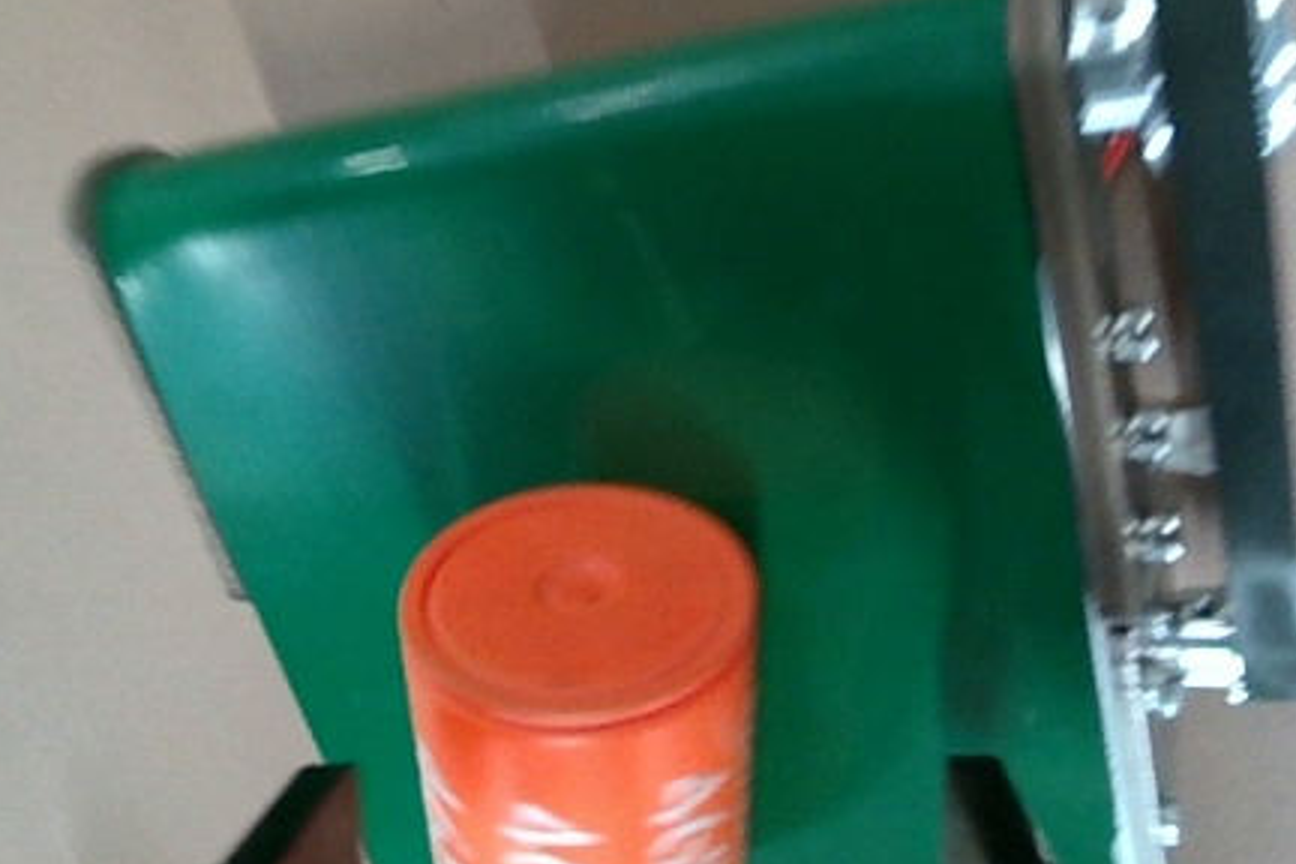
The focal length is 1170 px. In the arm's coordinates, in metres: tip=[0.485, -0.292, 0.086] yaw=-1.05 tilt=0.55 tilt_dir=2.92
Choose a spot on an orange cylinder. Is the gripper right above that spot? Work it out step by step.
Orange cylinder: at (577, 619)
Going straight down, the gripper lands at: (656, 800)
Error right in the image ≈ -0.005 m
Error up in the image ≈ 0.037 m
Image right, in the arm's axes = (cos(yaw), sin(yaw)) = (cos(-1.05), sin(-1.05)) = (0.498, -0.867)
Image up, in the arm's axes = (-sin(yaw), cos(yaw)) = (0.867, 0.498)
Move = error right * image right + error up * image up = -0.005 * (0.498, -0.867) + 0.037 * (0.867, 0.498) = (0.030, 0.023) m
Goal = tip + move = (0.485, -0.292) + (0.030, 0.023) = (0.515, -0.269) m
Distance to move = sqrt(0.030^2 + 0.023^2) = 0.038 m
Lined up (within 0.02 m)? 0.038 >= 0.02, so no
